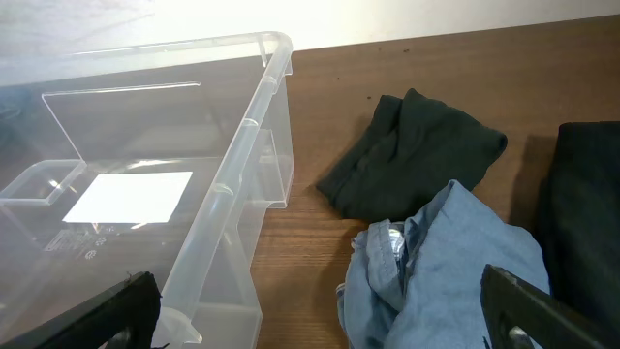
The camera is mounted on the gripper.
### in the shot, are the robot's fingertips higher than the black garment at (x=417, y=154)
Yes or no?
No.

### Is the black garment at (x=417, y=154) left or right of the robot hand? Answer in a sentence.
Horizontally, the black garment at (x=417, y=154) is offset from the gripper to the right.

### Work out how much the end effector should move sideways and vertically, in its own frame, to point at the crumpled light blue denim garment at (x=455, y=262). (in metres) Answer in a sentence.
The gripper should go 0.089 metres to the right and 0.055 metres down.

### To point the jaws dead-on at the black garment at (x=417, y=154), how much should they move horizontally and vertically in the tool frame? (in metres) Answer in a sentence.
The gripper should go 0.093 metres to the right and 0.026 metres down.

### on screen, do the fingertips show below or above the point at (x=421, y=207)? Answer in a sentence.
In the camera image, the fingertips are below the point at (x=421, y=207).

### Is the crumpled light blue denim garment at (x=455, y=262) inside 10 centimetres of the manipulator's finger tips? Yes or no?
no

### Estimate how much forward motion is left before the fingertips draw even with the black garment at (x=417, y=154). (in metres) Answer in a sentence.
The gripper's remaining advance to be level with the black garment at (x=417, y=154) is 0.180 metres.

